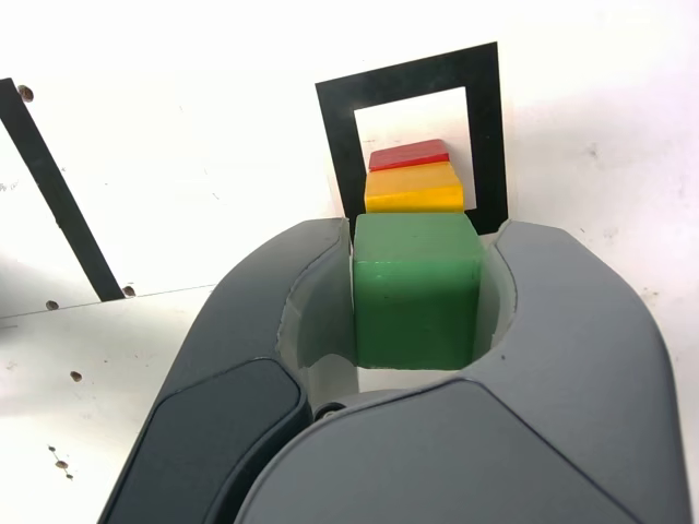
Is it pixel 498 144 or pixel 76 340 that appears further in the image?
pixel 76 340

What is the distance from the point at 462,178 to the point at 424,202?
8.6 centimetres

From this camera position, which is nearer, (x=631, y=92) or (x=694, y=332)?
(x=631, y=92)

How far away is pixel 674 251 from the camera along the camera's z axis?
10.29 inches

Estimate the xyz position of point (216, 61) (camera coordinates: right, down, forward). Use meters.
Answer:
(-0.071, -0.110, 0.233)

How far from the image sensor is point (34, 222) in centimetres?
28.4

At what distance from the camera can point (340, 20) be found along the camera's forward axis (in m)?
0.220

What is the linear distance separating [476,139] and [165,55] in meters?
0.179

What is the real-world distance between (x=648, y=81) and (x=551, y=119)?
0.050 metres

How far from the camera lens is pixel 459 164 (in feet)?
0.812

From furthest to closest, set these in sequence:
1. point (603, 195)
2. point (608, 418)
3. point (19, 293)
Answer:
point (19, 293) → point (603, 195) → point (608, 418)

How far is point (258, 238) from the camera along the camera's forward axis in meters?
0.278

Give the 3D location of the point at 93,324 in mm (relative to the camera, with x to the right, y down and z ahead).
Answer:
(-190, 47, 319)

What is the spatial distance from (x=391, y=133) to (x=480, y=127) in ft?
0.162

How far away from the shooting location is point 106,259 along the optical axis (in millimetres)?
293

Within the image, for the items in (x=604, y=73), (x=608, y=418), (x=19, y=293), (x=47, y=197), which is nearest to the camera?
(x=608, y=418)

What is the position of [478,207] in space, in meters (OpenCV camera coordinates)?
(0.080, -0.033, 0.258)

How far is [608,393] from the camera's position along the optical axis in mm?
59

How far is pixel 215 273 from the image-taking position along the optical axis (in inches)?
11.48

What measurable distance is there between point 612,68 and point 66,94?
30.3 cm

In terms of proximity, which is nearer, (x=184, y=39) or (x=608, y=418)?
(x=608, y=418)

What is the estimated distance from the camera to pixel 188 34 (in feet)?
0.747

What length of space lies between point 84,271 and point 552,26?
326 millimetres
